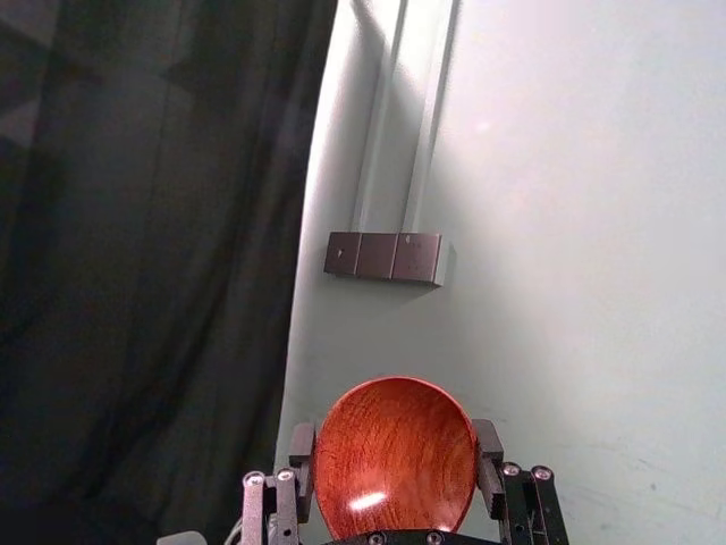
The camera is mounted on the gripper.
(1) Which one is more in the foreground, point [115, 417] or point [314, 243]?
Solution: point [115, 417]
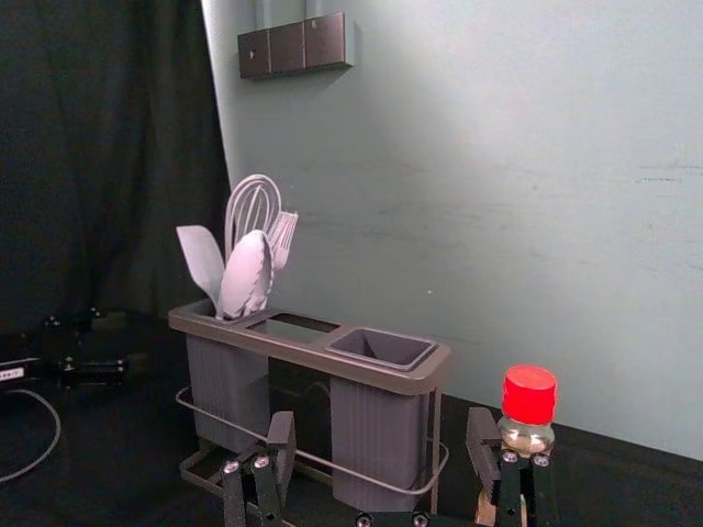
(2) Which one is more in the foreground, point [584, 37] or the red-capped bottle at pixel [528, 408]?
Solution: the red-capped bottle at pixel [528, 408]
